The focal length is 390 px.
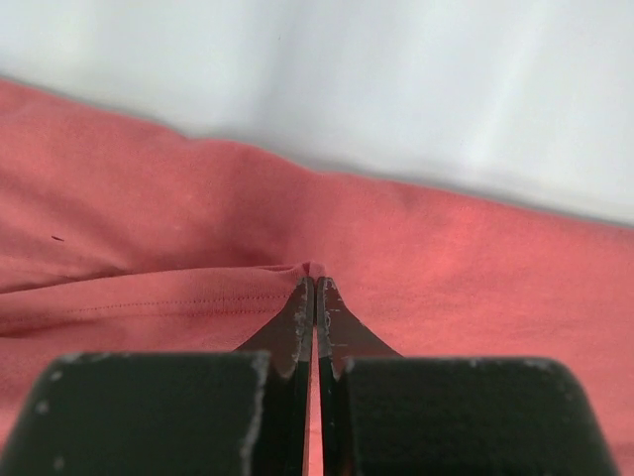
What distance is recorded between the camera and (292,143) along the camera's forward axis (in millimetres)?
177

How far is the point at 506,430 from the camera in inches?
1.20

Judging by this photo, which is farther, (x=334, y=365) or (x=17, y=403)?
(x=17, y=403)

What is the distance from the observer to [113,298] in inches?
6.95

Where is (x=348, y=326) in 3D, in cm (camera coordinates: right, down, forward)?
(0.7, 2.1, 9.6)

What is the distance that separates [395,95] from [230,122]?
0.250 ft

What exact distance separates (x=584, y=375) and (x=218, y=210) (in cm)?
20.1

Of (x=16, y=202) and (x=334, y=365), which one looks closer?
(x=334, y=365)

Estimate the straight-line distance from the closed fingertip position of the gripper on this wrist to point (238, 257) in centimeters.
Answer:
4.8

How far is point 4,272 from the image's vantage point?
0.17m

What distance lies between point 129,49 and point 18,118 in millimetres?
55

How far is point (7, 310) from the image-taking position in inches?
6.85

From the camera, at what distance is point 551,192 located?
0.18 metres

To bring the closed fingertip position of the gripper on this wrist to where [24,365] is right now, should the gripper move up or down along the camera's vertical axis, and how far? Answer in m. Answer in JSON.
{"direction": "down", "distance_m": 0.040}

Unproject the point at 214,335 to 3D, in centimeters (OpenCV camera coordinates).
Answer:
(-4.9, 4.4, 17.9)

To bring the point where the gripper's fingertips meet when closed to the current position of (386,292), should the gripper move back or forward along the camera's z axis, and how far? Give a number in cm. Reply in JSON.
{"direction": "forward", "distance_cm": 3.6}

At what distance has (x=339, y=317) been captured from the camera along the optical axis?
102 mm

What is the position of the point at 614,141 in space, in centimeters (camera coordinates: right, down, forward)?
(14.0, -4.8, 18.3)

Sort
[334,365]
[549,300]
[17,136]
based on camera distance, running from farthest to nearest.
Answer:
[549,300] → [17,136] → [334,365]

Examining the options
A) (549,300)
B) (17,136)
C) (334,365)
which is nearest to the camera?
(334,365)

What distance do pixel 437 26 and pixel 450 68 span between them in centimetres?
1.9

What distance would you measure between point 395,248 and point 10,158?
173 millimetres

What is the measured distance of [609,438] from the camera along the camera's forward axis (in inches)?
7.98

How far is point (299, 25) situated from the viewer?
170mm

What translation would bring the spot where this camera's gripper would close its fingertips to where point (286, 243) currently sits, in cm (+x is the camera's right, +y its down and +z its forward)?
(-1.3, -1.7, 2.8)

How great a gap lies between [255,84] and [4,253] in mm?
134
